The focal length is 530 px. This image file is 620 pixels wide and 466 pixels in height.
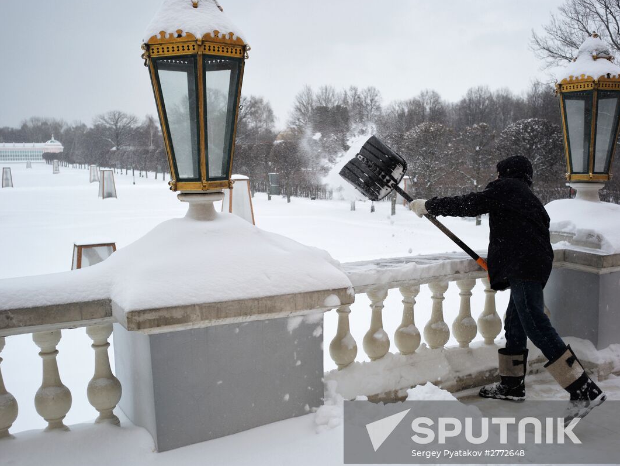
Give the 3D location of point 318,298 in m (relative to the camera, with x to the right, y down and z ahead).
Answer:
(0.04, 0.34, 2.79)

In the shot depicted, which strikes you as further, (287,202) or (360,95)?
(360,95)

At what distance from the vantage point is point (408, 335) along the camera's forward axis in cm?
359

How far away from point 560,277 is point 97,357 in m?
3.55

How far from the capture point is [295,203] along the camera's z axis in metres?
25.2

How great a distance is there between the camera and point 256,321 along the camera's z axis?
2.69 meters

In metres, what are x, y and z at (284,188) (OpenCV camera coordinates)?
(-1.40, -2.49, 29.88)

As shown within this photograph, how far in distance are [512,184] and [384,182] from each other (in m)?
0.88

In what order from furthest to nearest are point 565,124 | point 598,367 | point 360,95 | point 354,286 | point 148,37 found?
point 360,95 → point 565,124 → point 598,367 → point 354,286 → point 148,37

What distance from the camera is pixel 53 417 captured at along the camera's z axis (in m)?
2.65

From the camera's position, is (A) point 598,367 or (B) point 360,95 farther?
(B) point 360,95

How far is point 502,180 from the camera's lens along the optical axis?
3.63 meters

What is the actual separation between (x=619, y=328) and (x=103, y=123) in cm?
5455

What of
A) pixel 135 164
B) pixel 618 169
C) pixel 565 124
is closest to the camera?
pixel 565 124

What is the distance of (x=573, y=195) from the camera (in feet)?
60.7

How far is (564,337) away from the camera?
4320mm

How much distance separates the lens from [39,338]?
2.63m

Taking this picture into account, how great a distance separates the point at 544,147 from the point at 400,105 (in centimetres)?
2970

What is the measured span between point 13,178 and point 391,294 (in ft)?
99.6

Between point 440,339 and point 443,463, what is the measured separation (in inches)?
54.2

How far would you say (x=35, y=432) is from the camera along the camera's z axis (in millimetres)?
2610

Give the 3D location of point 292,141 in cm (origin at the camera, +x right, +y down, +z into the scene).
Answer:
(-100, -524, 3073)

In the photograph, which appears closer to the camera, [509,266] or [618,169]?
[509,266]
